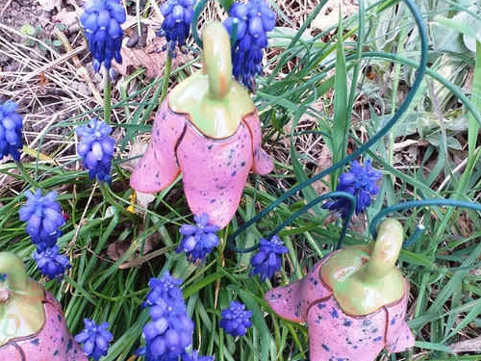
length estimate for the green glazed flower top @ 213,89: 5.1 cm
